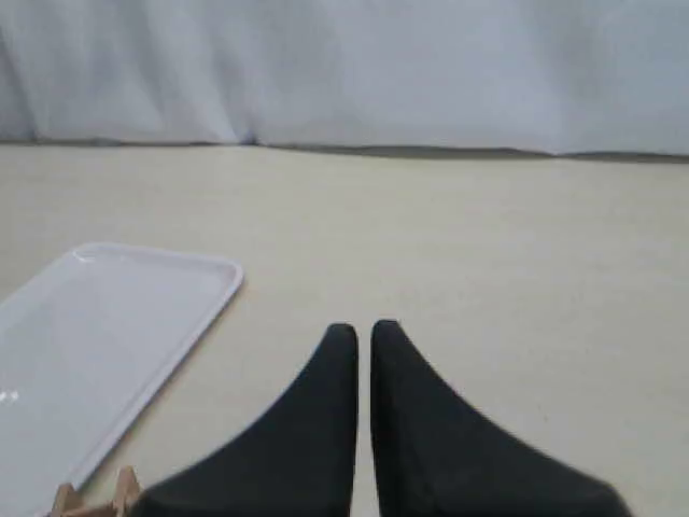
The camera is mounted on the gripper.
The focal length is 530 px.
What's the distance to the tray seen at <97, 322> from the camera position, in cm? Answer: 44.6 centimetres
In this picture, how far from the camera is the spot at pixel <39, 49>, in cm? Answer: 73.4 centimetres
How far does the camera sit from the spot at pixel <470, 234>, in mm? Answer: 523 millimetres
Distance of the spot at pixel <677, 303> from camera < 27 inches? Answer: yes
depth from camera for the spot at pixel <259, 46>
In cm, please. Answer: 66.4 centimetres
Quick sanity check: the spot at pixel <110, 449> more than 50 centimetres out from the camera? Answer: no
